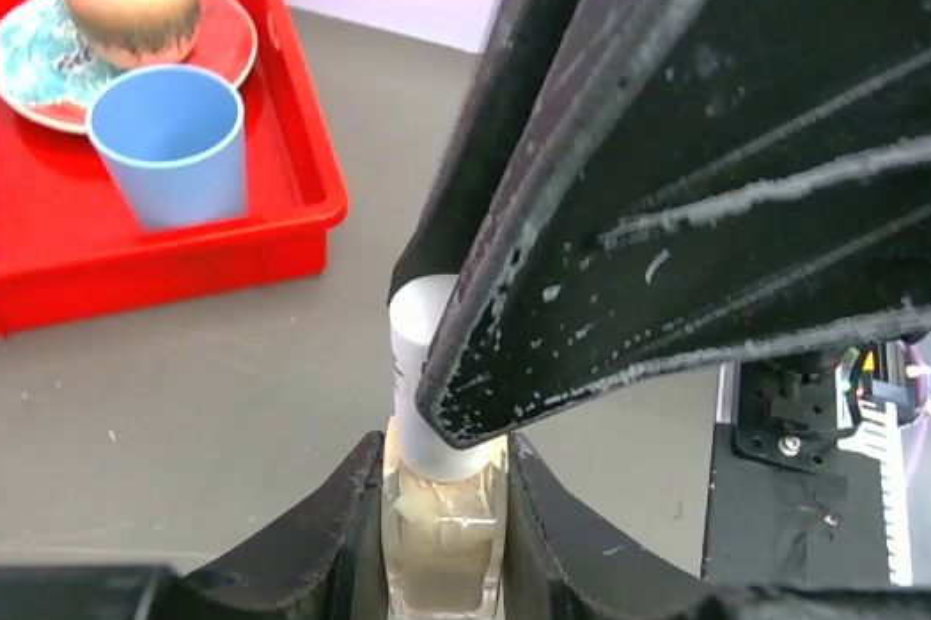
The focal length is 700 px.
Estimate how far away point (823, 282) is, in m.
0.08
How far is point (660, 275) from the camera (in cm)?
7.6
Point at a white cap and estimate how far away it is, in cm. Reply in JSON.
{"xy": [419, 305], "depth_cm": 9.4}
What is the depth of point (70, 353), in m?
0.46
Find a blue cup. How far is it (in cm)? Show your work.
Location: (167, 121)
Edge pixels: (160, 66), (176, 227)
Size in the image = sqrt((176 - 160)^2 + (227 - 66)^2) = 162 px
Physical size: about 9.8 cm
Depth = focal length * physical size / size in the image = 700 * 9.8 / 162 = 42.3 cm
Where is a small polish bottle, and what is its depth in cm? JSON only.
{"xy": [442, 493], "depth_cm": 10.9}
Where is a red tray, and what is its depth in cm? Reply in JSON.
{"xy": [0, 231], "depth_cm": 50.8}
